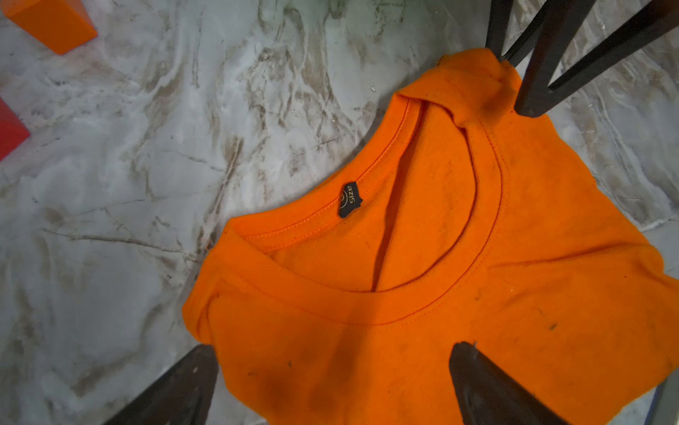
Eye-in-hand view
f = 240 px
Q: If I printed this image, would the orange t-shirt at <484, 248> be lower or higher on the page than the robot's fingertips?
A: Higher.
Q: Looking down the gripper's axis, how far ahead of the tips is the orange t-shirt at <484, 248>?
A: 6.3 centimetres.
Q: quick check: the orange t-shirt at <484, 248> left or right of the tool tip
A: Right.
